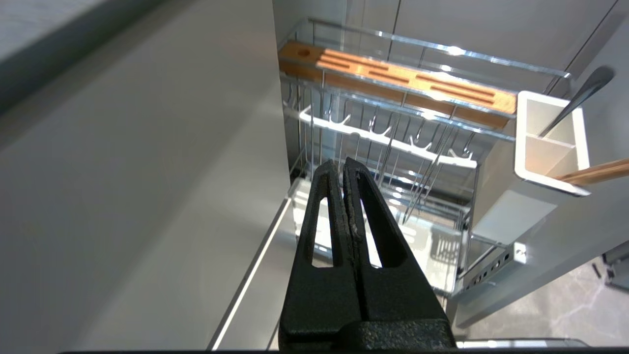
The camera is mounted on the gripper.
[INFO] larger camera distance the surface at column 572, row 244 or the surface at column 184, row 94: surface at column 572, row 244
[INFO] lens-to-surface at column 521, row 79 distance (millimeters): 605
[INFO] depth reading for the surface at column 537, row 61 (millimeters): 569
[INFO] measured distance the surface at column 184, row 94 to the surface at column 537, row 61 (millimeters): 630
